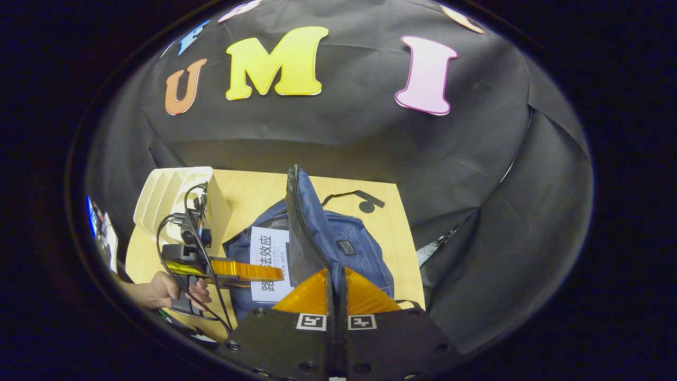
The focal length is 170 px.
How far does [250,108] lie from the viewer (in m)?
0.454

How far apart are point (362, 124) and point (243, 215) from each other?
1.626 ft

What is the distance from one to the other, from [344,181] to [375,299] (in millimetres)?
608

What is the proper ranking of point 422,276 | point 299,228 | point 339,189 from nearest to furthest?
1. point 299,228
2. point 339,189
3. point 422,276

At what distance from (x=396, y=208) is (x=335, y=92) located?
0.473 m

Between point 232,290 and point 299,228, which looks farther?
point 232,290

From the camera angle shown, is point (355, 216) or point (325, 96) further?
point (355, 216)

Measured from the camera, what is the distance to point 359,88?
36.9 centimetres

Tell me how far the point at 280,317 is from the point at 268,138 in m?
0.604

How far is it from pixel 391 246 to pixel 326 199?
0.274 meters

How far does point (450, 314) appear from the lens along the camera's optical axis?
0.562 metres

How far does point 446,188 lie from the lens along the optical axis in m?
0.575

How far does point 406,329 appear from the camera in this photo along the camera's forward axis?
0.054 m

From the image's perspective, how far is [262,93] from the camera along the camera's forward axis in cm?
41.3

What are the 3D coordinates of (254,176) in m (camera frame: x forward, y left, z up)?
(0.666, 0.332, 0.146)

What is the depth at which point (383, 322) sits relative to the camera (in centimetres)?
6.2

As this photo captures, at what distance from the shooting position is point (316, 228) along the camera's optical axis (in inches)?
5.86

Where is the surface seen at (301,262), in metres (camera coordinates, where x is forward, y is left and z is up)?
(0.165, 0.033, -0.063)

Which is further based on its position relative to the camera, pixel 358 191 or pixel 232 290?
pixel 358 191

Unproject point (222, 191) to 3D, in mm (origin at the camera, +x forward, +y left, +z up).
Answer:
(592, 444, 70)

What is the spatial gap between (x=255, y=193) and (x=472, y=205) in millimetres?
884

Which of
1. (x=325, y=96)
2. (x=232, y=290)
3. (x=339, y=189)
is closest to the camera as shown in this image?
(x=232, y=290)

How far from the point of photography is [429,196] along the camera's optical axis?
62.9cm
